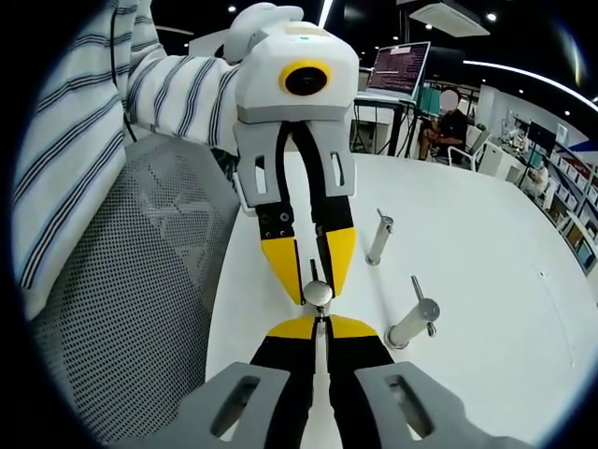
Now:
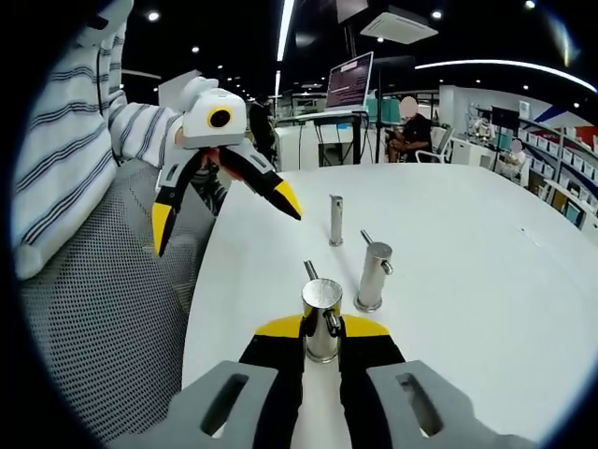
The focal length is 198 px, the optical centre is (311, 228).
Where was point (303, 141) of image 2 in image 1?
hidden
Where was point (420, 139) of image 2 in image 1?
[456, 136]
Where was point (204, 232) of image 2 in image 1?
[227, 215]
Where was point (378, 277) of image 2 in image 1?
[415, 327]
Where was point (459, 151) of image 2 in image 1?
[490, 155]
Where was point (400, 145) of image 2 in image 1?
[434, 137]
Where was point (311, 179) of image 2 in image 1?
hidden
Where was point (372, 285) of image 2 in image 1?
[406, 331]
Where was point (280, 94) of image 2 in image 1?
hidden
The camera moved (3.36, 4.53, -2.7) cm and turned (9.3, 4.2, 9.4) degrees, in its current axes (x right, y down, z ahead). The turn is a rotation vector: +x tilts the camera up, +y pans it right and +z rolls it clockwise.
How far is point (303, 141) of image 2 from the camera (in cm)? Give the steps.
Same point in image 1: hidden, so can't triangulate
Depth by eye ≈ 186.7 cm
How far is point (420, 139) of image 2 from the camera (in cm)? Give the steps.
Same point in image 1: (456, 136)
Lens distortion: too large to triangulate
Depth by eye ≈ 179.0 cm
